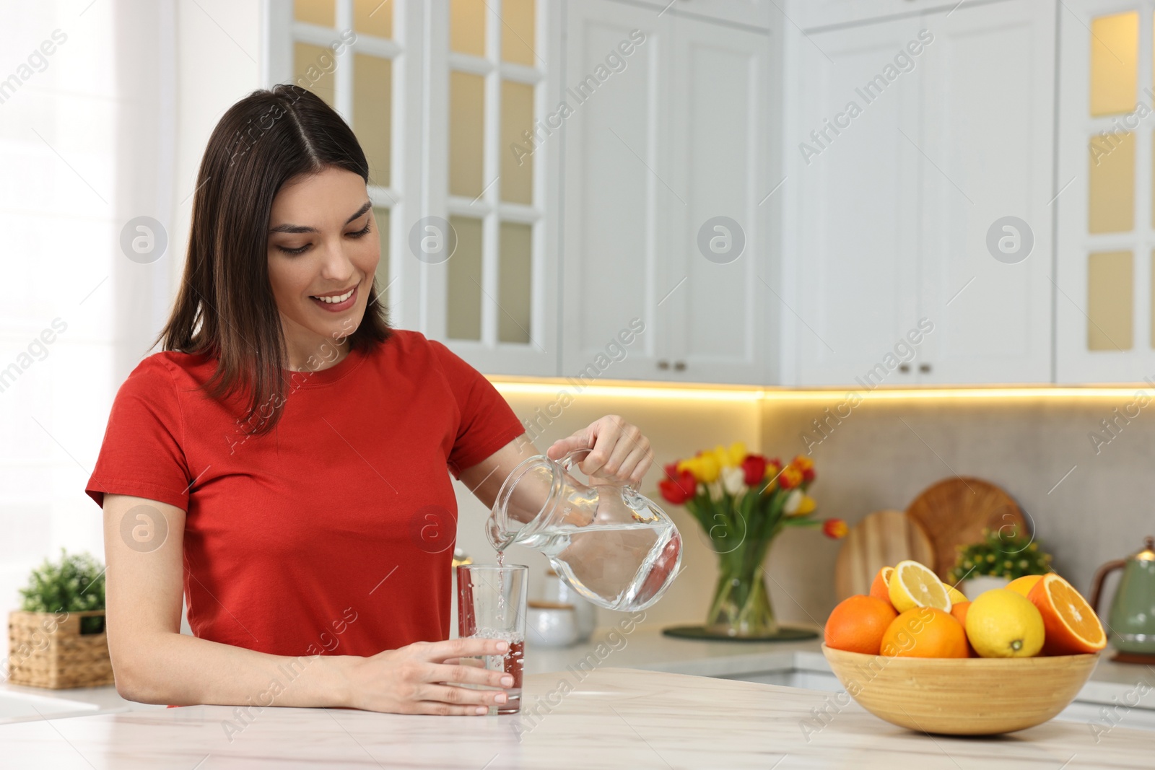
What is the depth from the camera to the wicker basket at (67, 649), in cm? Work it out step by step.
Opposite edges: (9, 649), (108, 649)
True size parallel to the image plane ≈ 18.1 cm
Size in pixels = 108 - 9 = 99 px
Focal length ≈ 1290 px
Distance from the camera = focal length * true size / size in pixels = 1290 * 18.1 / 99 = 235.8 cm
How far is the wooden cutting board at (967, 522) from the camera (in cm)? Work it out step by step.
Opposite edges: (933, 569), (1021, 510)
True size parallel to the image plane ≈ 25.8 cm
Size in pixels = sqrt((1021 - 933)^2 + (569 - 510)^2) = 106 px
Distance from the camera = focal length * true size / size in pixels = 1290 * 25.8 / 106 = 314.0 cm
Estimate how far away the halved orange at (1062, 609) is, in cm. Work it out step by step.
Opposite edges: (1053, 573), (1077, 654)
True size parallel to the image plane ≈ 7.0 cm
Size in pixels = sqrt((1077 - 1053)^2 + (654 - 573)^2) = 84 px
Distance from the camera = focal length * true size / size in pixels = 1290 * 7.0 / 84 = 107.5 cm
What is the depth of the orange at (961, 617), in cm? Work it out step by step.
Opposite edges: (961, 601), (967, 657)
True size parallel to the image plane ≈ 4.7 cm
Size in pixels = sqrt((967 - 961)^2 + (657 - 601)^2) = 56 px
Distance from the camera = focal length * true size / size in pixels = 1290 * 4.7 / 56 = 108.3 cm
